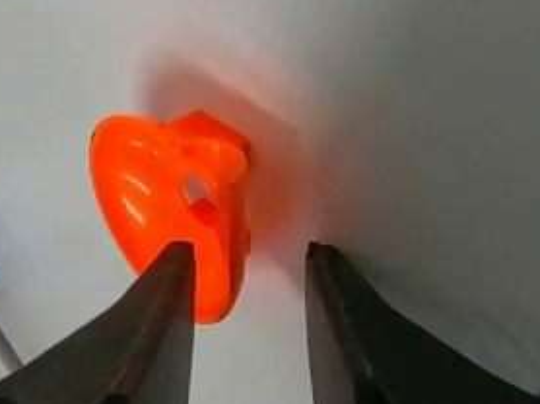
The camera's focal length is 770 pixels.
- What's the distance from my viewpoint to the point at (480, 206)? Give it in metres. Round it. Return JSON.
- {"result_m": 0.12}
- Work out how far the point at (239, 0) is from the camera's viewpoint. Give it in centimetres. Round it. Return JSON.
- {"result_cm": 13}
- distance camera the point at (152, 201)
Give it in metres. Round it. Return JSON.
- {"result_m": 0.16}
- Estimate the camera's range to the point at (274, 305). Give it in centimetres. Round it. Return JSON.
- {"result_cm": 17}
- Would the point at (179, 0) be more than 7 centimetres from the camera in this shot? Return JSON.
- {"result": true}
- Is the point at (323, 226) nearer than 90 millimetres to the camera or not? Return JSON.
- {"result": false}
